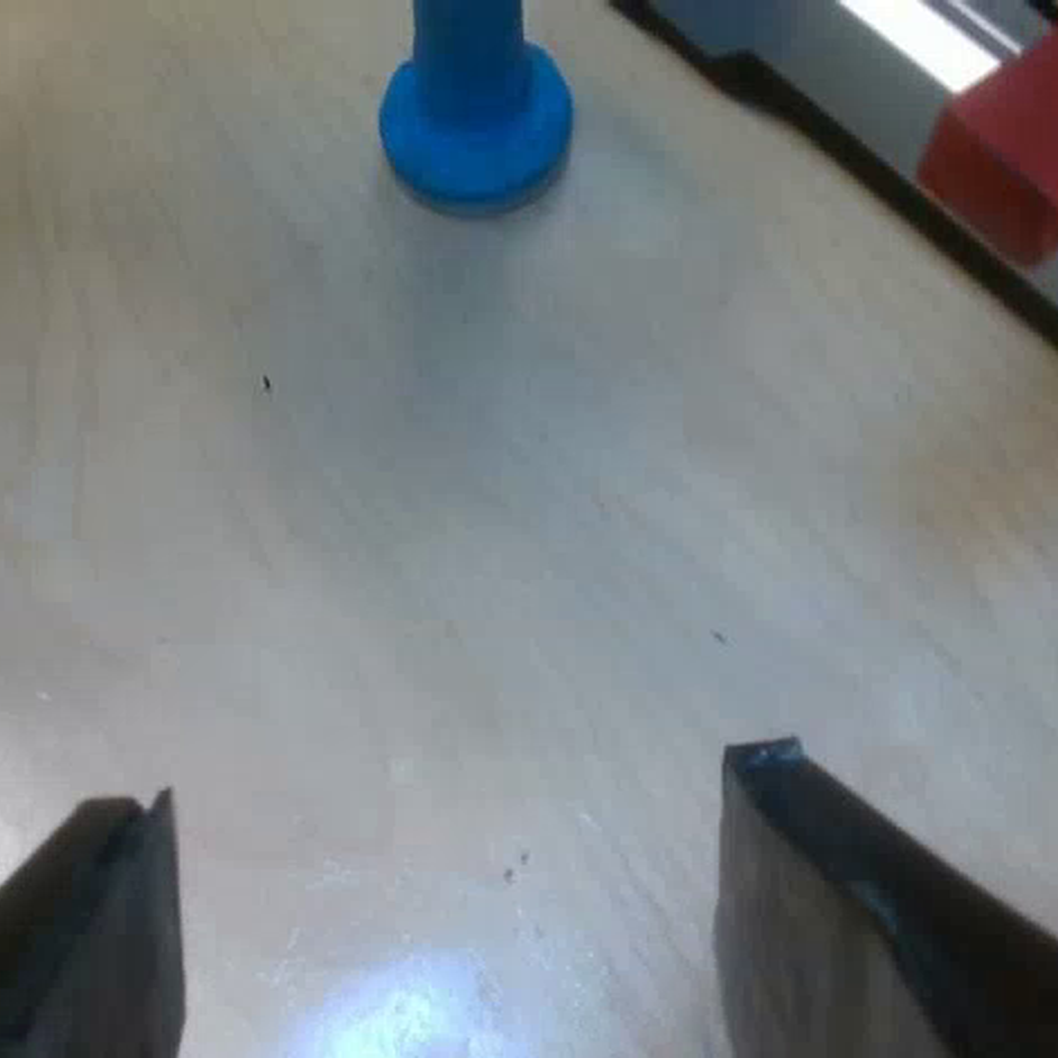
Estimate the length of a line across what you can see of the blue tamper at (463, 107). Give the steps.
Actual size ~ 5.0 cm
Edge pixels: (380, 107), (571, 107)
Size in pixels = 571 - 380 = 191 px
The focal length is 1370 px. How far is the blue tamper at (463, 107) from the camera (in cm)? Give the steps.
Depth = focal length * actual size / size in pixels = 1370 * 5.0 / 191 = 35.9 cm
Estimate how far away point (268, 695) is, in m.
0.32
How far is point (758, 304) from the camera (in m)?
0.35
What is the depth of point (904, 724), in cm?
30.8
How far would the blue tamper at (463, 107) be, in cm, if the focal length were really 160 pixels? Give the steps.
Depth = focal length * actual size / size in pixels = 160 * 5.0 / 191 = 4.2 cm
